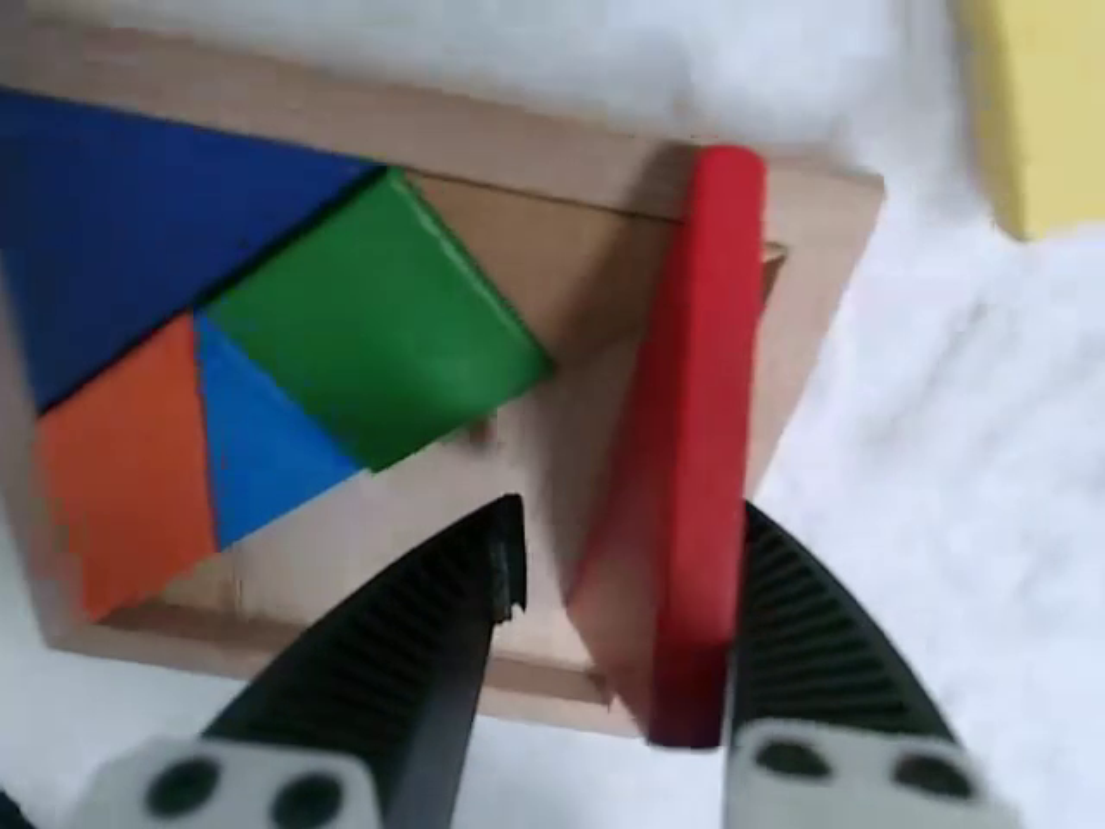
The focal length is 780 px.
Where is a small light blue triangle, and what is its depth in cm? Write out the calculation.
Position in the image: (268, 441)
Endpoints: (197, 351), (289, 510)
Size in pixels = √((289 − 197)² + (510 − 351)²) = 184 px
True size ≈ 3.1 cm
Depth = focal length × true size ÷ size in pixels = 780 × 3.1 ÷ 184 = 13.1 cm
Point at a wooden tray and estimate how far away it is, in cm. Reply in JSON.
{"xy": [434, 130], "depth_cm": 10.0}
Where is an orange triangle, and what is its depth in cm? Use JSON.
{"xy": [121, 468], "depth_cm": 13.2}
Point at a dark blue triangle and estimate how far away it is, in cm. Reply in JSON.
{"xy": [121, 208], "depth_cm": 10.7}
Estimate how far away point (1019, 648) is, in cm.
15.7
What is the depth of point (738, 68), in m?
0.099
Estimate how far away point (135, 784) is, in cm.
7.0
